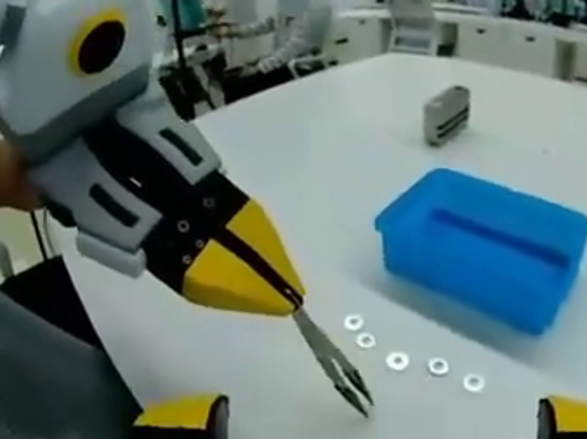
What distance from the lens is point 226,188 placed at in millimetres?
165

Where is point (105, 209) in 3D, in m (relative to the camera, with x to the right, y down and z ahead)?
(-0.080, -0.004, 0.140)

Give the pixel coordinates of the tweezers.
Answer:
[334, 375]

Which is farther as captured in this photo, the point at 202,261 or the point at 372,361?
the point at 372,361

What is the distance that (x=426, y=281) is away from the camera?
0.964 ft

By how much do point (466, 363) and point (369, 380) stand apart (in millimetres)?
73

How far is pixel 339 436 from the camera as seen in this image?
21.0cm

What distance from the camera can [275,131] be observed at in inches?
25.90

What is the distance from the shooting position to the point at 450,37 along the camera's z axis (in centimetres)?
265.3

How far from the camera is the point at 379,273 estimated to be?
32.5 centimetres

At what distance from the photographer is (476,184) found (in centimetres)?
33.0

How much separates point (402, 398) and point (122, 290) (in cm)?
30.3

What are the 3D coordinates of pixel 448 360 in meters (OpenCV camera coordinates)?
(0.109, 0.104, 0.237)

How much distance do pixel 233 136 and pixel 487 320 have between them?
1.798 feet

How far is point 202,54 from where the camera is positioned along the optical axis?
82.94 inches

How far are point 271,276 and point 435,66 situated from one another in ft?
3.302

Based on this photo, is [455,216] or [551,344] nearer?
[551,344]

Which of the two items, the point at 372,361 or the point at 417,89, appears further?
the point at 417,89

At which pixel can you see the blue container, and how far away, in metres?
(485,247), 0.320 metres
